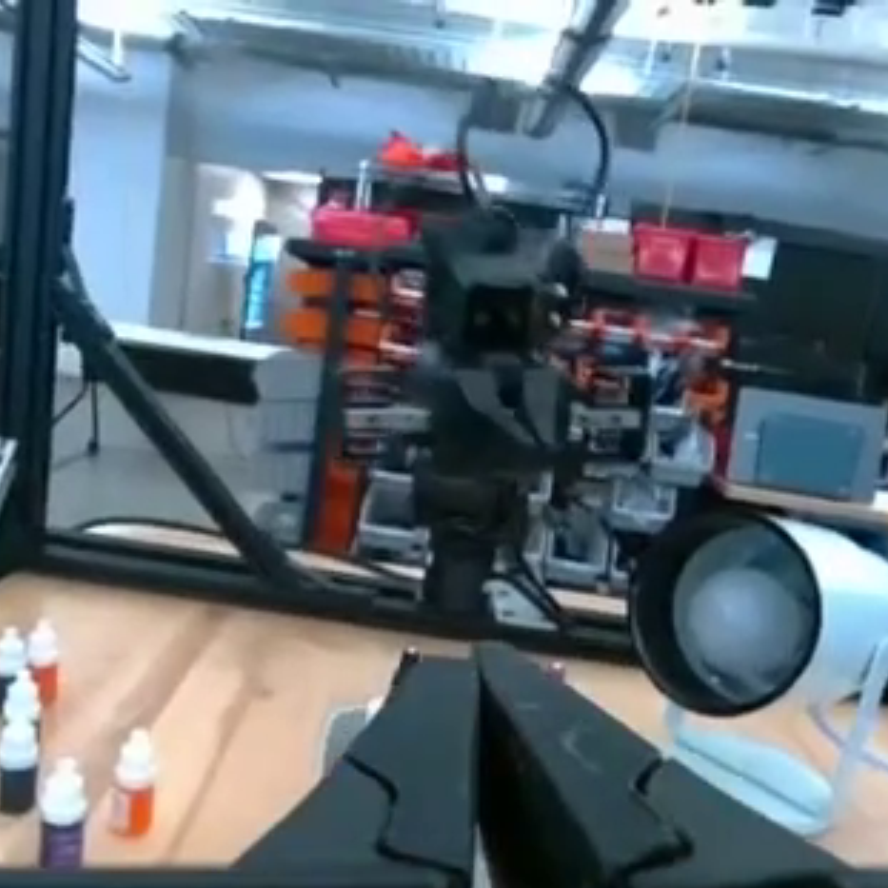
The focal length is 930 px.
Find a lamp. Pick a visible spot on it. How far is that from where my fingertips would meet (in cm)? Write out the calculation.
Where the fingertips would meet: pixel (471, 676), depth ≈ 10.9 cm
Lamp: pixel (772, 612), depth ≈ 49.3 cm
Ahead = object depth − fingertip depth = 49.3 − 10.9 = 38.4 cm
Right of the fingertips ≈ 19.8 cm
Down from the fingertips ≈ 3.2 cm
Total distance = √(ahead² + right² + down²) = √(38.4² + 19.8² + 3.2²) = 43.3 cm
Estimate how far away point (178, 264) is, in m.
4.545
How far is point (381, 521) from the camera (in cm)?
251.3
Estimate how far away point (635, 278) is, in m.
2.177
